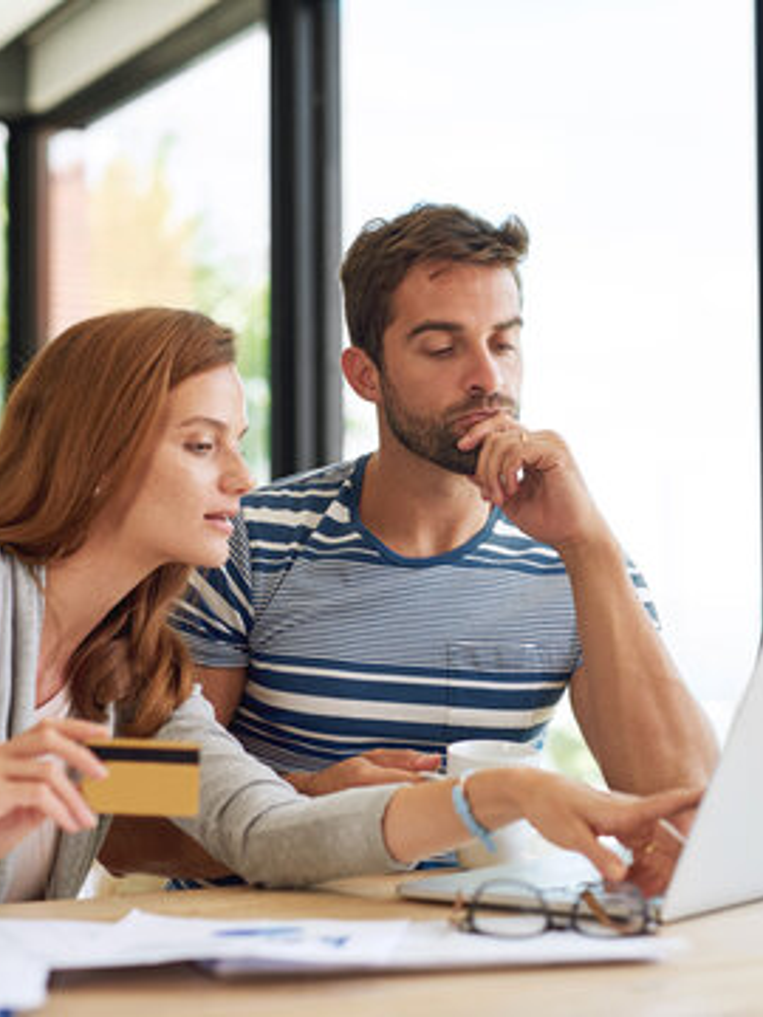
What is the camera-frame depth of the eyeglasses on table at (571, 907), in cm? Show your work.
Edge pixels: (456, 909), (659, 909)
True size across the line of sight ≈ 16.1 cm
Apparent size = 659 − 456 = 203 px
Focal length ≈ 1560 px
Distance from the camera = focal length × true size / apparent size = 1560 × 16.1 / 203 = 123.7 cm
